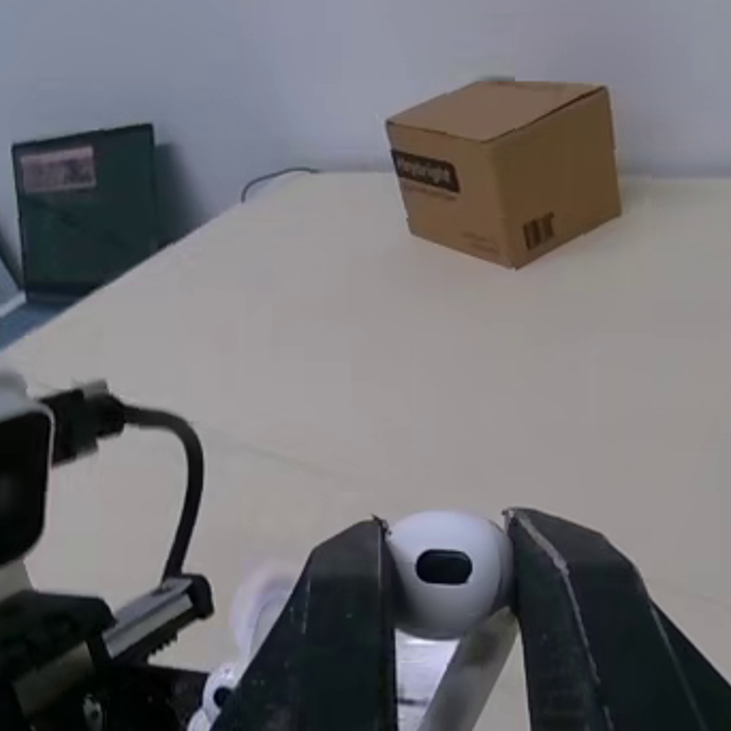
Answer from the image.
Edge to edge, the white earbud at [452, 554] spans 1.2 cm.
In the comparison between the white earbud at [452, 554] and the lid, the closer to the camera is the white earbud.
